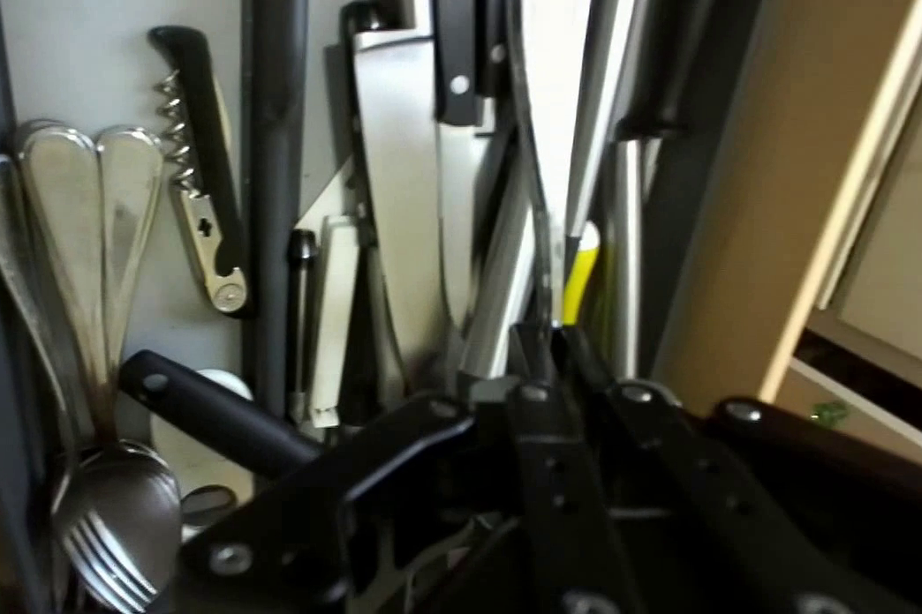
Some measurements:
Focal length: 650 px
**Question:** How long is the corkscrew @ <197, 156> in actual size? Give it in millimetres. Roughly is fine. Tell me briefly.
**Answer:** In the real world, the longest dimension of the corkscrew @ <197, 156> is about 120 millimeters.

**Question:** Not the length, the width: how wide is the corkscrew @ <197, 156>? Give it in millimetres. Roughly is fine. Tell me briefly.
**Answer:** The real width of the corkscrew @ <197, 156> is roughly 25 millimeters.

